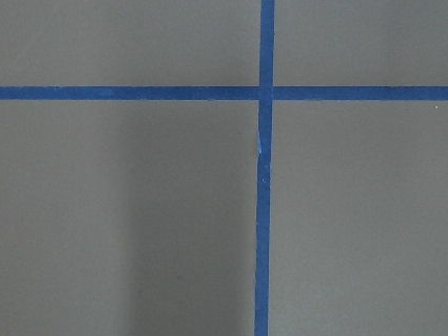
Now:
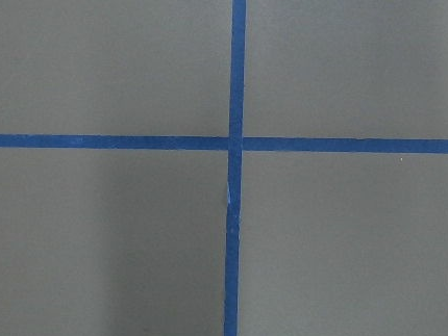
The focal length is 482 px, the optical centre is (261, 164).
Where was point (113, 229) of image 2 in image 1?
[144, 179]
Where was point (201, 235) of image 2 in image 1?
[232, 185]
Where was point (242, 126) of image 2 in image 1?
[272, 75]
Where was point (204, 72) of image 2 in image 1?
[233, 20]
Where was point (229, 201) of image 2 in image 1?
[260, 151]
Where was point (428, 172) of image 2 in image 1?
out of view
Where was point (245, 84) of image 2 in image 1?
[275, 32]
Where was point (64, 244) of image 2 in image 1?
[97, 195]
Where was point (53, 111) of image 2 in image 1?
[83, 63]
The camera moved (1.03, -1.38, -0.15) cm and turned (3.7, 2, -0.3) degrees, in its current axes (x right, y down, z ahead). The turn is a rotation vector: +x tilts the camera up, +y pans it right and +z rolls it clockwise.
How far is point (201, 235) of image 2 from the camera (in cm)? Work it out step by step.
Same point in image 1: (232, 185)
Lens distortion: small
With the camera's turn undone = (232, 185) rotated by (-3.7, -2, 0.3) degrees = (215, 216)
Shift in y = 216 - 235 = -19 px
Pixels from centre = 216 - 164 = 52 px
Depth = (focal length * move down - pixels from centre * move ahead) / shift = (482 * (-1.38) - 52 * (-0.15)) / (-19) = (-665.16 - (-7.8)) / (-19) = -657.36 / (-19) = 34.6 cm
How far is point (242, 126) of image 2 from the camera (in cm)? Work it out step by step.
Same point in image 1: (272, 75)
Lens distortion: small
With the camera's turn undone = (272, 75) rotated by (-3.7, -2, 0.3) degrees = (256, 107)
Shift in y = 107 - 126 = -19 px
Pixels from centre = 107 - 164 = -57 px
Depth = (focal length * move down - pixels from centre * move ahead) / shift = (482 * (-1.38) - (-57) * (-0.15)) / (-19) = (-665.16 - 8.55) / (-19) = -673.71 / (-19) = 35.5 cm
